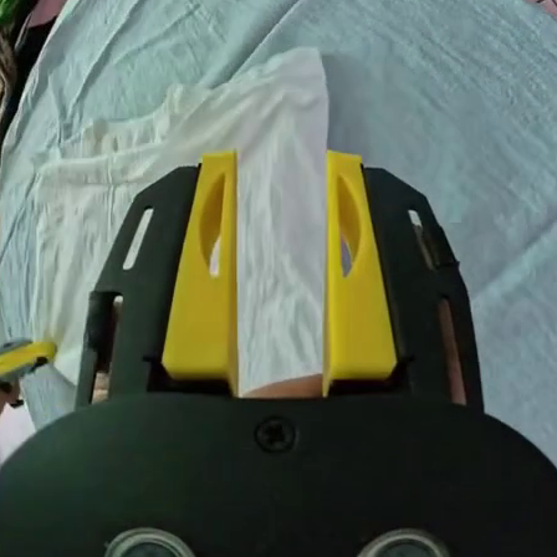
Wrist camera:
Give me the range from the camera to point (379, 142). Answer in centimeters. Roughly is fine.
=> Maybe 26 cm.
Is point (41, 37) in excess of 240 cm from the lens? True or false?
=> False.
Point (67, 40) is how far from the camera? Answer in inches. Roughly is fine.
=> 23 in, roughly.
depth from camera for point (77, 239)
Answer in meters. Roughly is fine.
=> Depth: 0.51 m.
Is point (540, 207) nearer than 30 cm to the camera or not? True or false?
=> True.
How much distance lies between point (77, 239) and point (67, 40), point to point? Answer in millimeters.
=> Around 509 mm.
